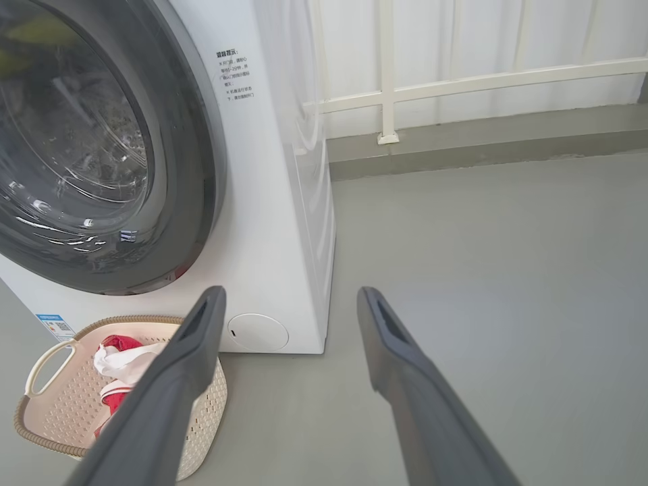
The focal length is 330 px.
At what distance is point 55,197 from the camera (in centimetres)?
44.0

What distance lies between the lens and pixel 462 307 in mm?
642

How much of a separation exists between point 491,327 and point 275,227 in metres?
0.424

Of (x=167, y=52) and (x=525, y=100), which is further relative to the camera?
(x=525, y=100)

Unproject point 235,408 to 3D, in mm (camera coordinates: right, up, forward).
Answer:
(-144, -269, 522)

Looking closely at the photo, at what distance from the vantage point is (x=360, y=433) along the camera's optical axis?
0.475 meters

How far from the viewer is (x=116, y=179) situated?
1.354ft

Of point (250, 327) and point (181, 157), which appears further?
point (250, 327)

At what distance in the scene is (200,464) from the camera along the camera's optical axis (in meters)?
0.431

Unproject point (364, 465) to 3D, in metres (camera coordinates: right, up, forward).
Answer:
(0.052, -0.292, 0.441)

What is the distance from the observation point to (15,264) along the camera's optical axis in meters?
0.491

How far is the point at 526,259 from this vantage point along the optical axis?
722mm

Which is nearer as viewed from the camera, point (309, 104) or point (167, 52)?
point (167, 52)

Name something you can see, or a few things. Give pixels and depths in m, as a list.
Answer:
- white railing [456, 77]: 1.076 m

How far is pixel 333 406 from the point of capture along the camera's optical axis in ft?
1.675

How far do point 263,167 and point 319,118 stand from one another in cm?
29.9

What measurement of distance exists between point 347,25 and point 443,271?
76.6cm

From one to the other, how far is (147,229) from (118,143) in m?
0.114
